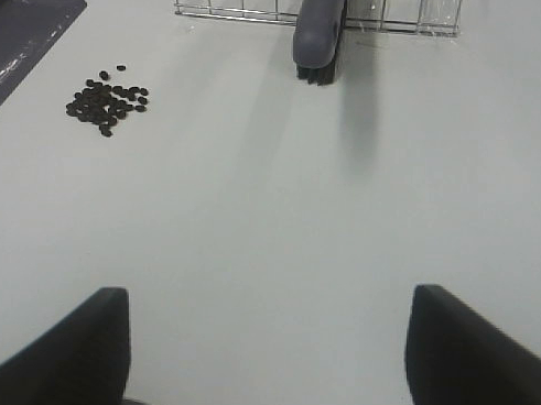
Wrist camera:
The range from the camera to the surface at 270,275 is 39.7 centimetres.
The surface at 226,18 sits 59.0 centimetres from the camera.
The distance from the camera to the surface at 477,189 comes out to 43.9 centimetres.
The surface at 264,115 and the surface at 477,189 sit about 19.2 centimetres from each other.
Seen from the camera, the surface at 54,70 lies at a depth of 54.4 centimetres.
